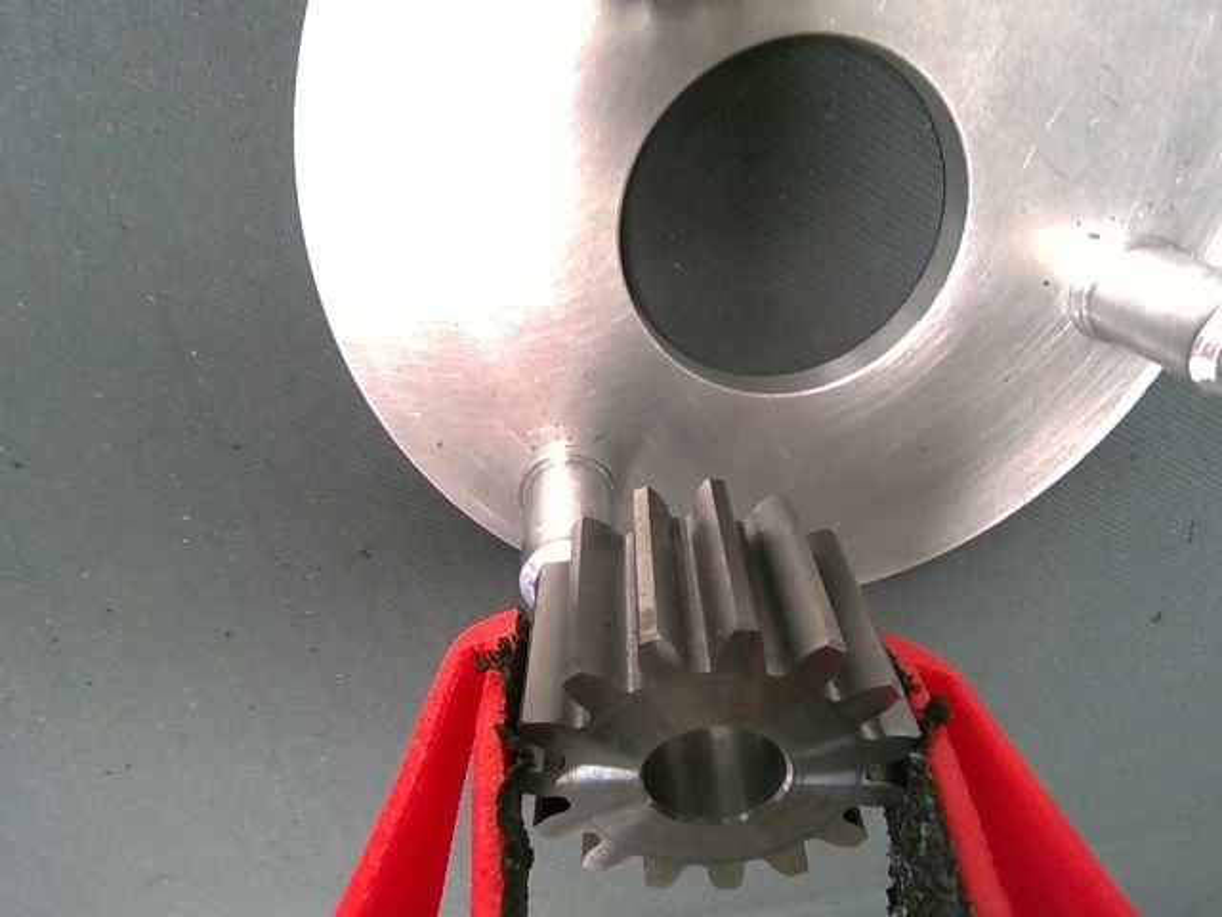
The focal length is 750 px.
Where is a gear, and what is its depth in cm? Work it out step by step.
Pixel: (715, 711)
Edges: (521, 709), (889, 662)
Apparent size = sqrt((889 - 521)^2 + (709 - 662)^2) = 371 px
Physical size: about 3.6 cm
Depth = focal length * physical size / apparent size = 750 * 3.6 / 371 = 7.3 cm
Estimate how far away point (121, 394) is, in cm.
11.7
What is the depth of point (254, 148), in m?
0.101
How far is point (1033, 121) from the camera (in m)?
0.101
